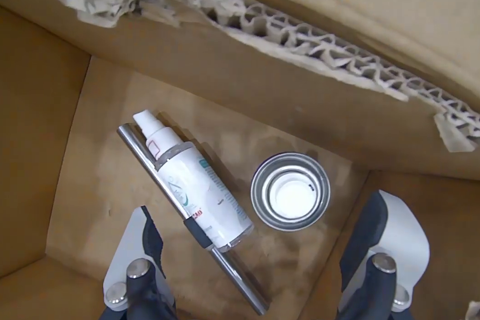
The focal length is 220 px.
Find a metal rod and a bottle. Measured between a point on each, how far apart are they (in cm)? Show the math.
Metal rod: at (125, 131), depth ≈ 19.6 cm
Bottle: at (180, 165), depth ≈ 18.4 cm
Gap across the image ≈ 6.4 cm
Depth gap = 19.6 − 18.4 = 1.2 cm
Total distance = √(gap across the image² + depth gap²) = √(6.4² + 1.2²) = 6.5 cm
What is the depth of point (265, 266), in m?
0.24
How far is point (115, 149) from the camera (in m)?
0.22
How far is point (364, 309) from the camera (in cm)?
6.7
